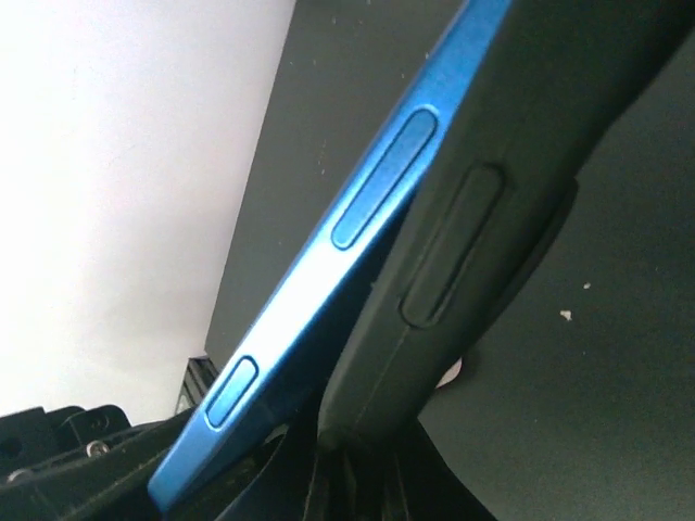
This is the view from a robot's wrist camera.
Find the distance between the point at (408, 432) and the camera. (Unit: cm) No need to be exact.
Around 7 cm.
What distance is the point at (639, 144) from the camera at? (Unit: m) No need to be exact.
Around 0.21 m.
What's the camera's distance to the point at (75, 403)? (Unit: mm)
Around 706 mm.
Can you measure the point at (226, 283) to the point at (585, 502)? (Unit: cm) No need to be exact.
Around 60 cm.
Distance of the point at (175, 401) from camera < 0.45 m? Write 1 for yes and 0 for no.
0
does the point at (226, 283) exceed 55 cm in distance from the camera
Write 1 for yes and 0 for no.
1
